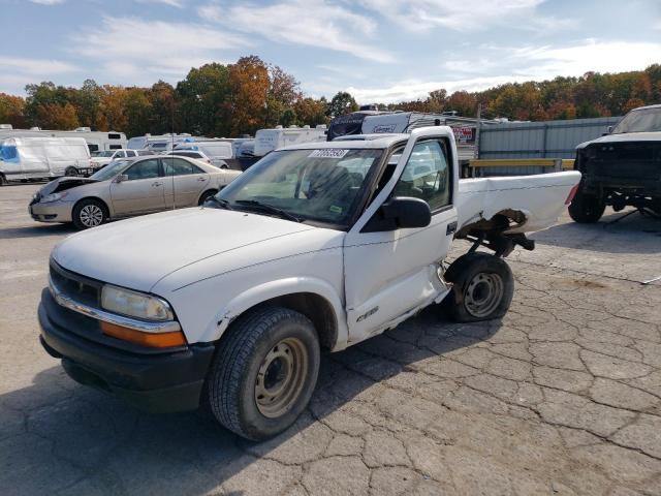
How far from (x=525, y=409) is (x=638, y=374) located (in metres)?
1.11

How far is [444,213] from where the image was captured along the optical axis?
3871mm

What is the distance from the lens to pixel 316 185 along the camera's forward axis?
3479 mm

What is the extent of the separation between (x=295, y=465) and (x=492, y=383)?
5.28ft

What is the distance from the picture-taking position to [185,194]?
1108cm

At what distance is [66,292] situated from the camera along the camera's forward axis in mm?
2756

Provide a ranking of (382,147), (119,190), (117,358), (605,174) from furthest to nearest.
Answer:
(119,190)
(605,174)
(382,147)
(117,358)

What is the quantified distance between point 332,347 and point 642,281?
4.52 metres

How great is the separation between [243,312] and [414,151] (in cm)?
190

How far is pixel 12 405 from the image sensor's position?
10.6ft

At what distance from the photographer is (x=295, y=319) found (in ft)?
9.09

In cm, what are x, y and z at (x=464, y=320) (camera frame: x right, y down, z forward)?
(129, 70, 460)

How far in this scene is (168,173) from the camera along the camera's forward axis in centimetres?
1092

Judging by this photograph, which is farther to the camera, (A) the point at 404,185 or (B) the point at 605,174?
(B) the point at 605,174

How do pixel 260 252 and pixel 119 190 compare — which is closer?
pixel 260 252

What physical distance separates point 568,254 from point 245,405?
6127 millimetres

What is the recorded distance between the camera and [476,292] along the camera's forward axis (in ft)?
15.3

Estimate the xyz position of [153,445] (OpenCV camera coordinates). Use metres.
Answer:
(-1.04, 1.16, 2.80)

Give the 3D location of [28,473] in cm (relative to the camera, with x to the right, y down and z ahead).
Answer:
(-161, 120, 254)

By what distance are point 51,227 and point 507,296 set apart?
32.5 ft

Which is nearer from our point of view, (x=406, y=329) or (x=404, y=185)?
(x=404, y=185)

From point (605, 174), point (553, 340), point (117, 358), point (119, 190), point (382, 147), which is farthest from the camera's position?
point (119, 190)

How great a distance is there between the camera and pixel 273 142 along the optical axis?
27.7m
